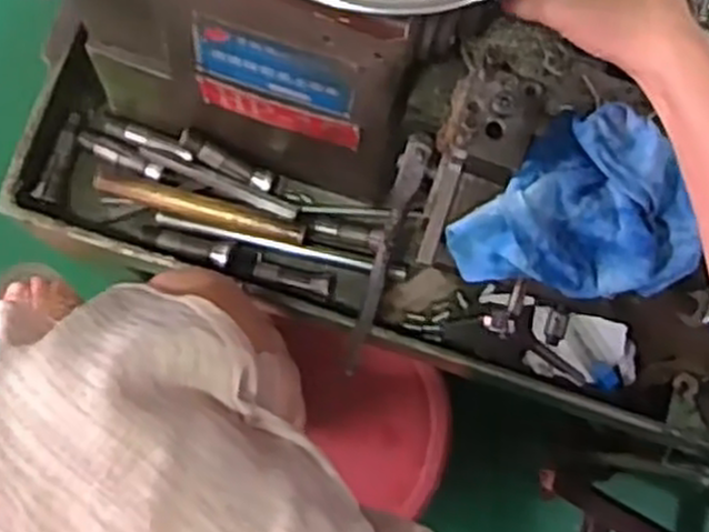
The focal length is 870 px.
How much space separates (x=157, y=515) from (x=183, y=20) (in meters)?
0.275

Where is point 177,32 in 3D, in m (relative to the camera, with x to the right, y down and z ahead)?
(-0.105, -0.138, 0.520)

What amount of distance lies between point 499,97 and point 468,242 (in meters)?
0.078

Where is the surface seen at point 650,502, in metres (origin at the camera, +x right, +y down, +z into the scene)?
(0.437, 0.349, 1.256)

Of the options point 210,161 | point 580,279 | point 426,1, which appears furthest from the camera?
point 210,161

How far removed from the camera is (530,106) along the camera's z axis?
1.482ft

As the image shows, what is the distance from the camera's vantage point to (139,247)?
66.3 cm

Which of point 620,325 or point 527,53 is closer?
point 527,53

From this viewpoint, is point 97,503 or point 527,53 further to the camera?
point 527,53

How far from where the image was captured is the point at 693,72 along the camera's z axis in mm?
383

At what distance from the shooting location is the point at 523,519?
1.304 meters

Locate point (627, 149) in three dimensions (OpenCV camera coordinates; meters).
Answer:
(0.146, -0.062, 0.460)

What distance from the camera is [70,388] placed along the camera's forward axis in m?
0.424

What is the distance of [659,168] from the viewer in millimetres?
454

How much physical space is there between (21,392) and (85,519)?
0.227 feet

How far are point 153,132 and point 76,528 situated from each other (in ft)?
1.179

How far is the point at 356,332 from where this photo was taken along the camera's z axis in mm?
639

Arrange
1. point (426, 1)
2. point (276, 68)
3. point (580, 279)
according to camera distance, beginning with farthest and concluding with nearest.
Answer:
1. point (276, 68)
2. point (580, 279)
3. point (426, 1)

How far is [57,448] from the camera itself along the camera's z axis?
415 millimetres

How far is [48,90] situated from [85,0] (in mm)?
145

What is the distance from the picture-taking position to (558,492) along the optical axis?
4.106 feet

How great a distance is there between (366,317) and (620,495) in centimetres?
80.9
